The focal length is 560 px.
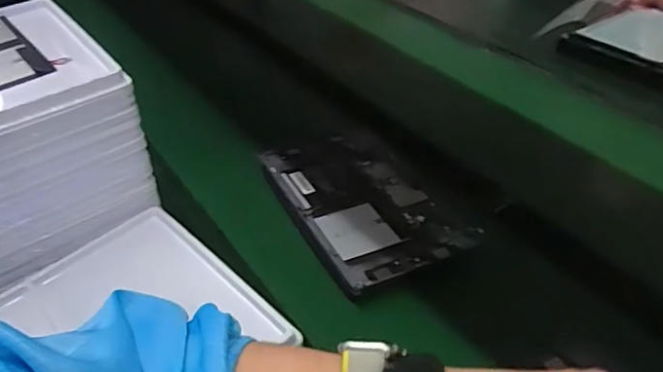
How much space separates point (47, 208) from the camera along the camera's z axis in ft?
1.753

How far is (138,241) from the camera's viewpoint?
23.38 inches

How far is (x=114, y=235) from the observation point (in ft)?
1.926

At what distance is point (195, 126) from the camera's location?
802 millimetres

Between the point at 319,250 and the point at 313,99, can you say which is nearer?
the point at 319,250

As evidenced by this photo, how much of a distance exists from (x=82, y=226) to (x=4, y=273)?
8.9 cm

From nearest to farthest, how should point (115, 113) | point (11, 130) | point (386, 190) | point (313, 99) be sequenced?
point (11, 130), point (115, 113), point (386, 190), point (313, 99)

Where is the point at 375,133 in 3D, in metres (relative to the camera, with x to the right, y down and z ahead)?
(0.057, -0.070, 0.769)

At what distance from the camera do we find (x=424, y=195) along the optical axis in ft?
2.240

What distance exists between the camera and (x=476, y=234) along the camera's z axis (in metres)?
0.632

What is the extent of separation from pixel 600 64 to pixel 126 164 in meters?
0.792

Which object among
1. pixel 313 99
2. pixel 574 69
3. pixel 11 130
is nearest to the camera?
pixel 11 130

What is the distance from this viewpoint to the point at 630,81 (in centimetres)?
94.8

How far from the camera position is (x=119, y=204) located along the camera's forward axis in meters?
0.586

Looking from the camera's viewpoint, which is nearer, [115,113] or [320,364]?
[320,364]

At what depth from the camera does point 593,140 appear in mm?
955

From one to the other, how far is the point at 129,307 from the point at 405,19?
3.020ft

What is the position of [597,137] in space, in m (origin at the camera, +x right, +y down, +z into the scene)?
(0.418, -0.076, 0.953)

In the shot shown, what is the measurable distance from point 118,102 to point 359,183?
0.302 metres

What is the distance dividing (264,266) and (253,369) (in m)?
0.415

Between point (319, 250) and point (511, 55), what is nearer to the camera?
point (319, 250)

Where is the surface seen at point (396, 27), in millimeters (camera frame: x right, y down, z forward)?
(125, -317, 1152)

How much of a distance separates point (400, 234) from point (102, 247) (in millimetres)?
328
